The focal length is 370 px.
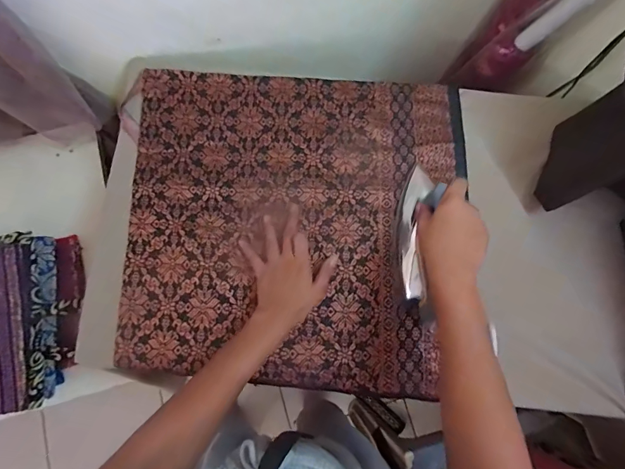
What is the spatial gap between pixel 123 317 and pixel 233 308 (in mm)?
154

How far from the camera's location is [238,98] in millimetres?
595

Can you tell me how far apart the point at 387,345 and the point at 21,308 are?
54.6cm

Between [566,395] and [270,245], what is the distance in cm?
46.5

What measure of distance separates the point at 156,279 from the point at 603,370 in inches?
25.03

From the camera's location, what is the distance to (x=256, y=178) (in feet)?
1.871

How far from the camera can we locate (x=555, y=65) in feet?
2.252

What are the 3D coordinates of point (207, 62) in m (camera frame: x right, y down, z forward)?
(-0.185, -0.302, 0.656)

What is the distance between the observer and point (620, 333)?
1.711 feet

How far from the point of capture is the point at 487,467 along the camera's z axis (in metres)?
0.304

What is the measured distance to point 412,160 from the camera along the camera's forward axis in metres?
0.578

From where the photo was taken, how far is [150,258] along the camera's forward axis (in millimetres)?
541

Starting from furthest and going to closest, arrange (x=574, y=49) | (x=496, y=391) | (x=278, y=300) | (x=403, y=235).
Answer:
(x=574, y=49) > (x=403, y=235) > (x=278, y=300) > (x=496, y=391)

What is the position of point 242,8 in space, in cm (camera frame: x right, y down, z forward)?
(-11.6, -37.3, 61.7)

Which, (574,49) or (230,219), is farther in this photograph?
(574,49)

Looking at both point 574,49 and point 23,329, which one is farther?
point 574,49

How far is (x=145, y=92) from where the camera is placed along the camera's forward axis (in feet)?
1.935

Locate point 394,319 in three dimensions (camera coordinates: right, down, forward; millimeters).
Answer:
(115, 118, 527)

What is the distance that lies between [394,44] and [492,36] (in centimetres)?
18.8

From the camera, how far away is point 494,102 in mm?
605

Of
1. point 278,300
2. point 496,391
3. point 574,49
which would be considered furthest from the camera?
point 574,49

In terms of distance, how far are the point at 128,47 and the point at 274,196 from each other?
0.338 meters
